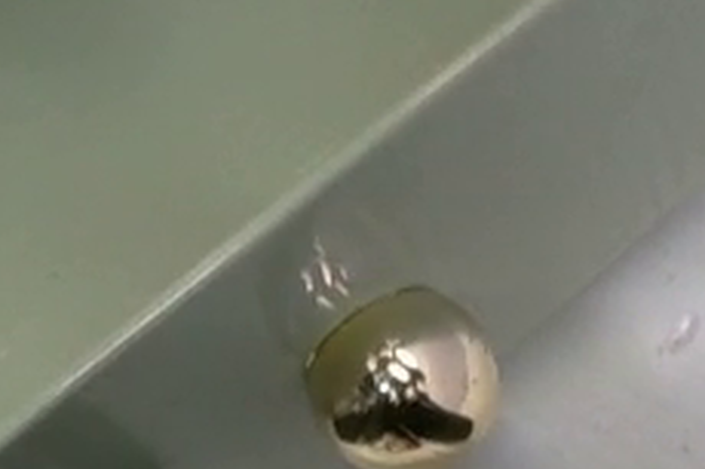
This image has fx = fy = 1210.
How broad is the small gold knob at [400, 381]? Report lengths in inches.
~0.8 inches
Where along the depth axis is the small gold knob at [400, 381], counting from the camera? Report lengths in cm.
~14.0 centimeters
